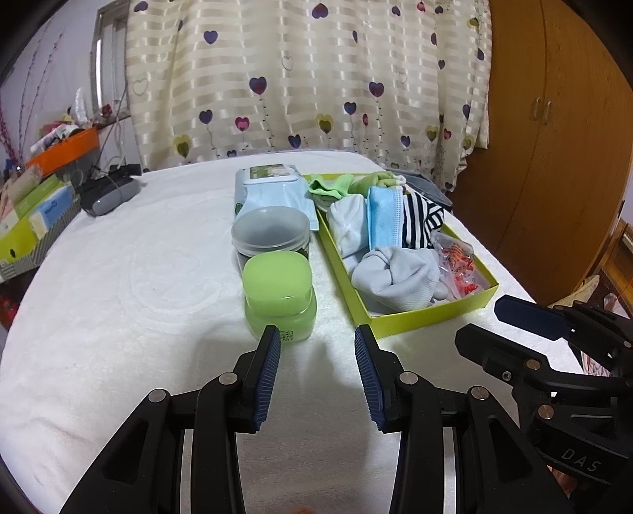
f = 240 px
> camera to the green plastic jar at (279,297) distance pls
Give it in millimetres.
Approx. 150 mm
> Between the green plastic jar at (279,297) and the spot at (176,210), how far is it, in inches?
Approx. 12.2 in
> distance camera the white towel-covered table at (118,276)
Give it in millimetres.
Approx. 231 mm
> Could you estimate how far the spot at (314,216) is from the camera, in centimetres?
Approx. 26.2 cm
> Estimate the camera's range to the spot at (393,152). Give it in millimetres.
Approx. 880 mm
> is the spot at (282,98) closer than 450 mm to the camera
No
